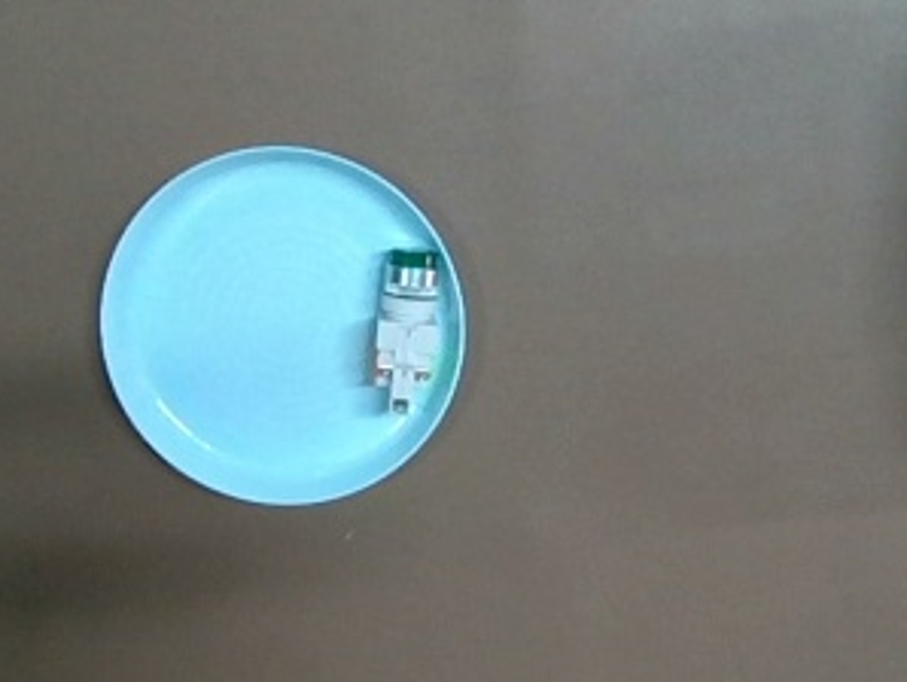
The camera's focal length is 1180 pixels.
What's the actual width across the plate at pixel (245, 275), in m? Roughly is fine.

0.19 m

